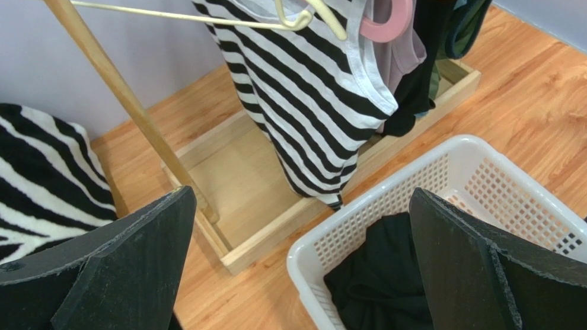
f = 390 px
Please determine whether the surface at (184, 97) is closer to the camera than the surface at (424, 79). Format: JSON
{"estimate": false}
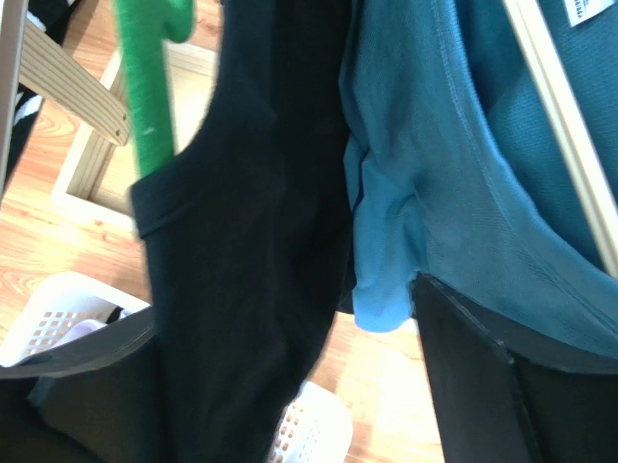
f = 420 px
Please determine whether the surface at (123, 335) is closer to the camera than the surface at (23, 148). Format: JSON
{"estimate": true}
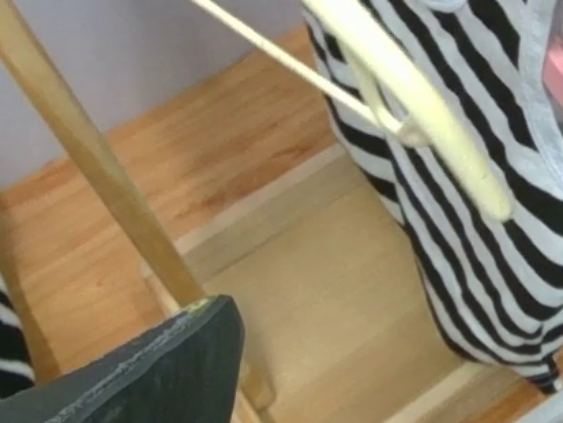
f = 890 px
Please determine whether the surface at (18, 259) is closer to the camera than the surface at (432, 351). Format: JSON
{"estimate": false}
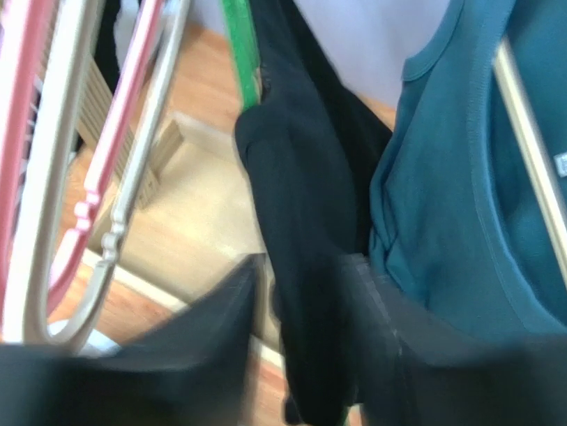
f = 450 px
Please determine whether the surface at (125, 324) is closer to the camera than the surface at (551, 410). Format: JSON
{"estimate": false}
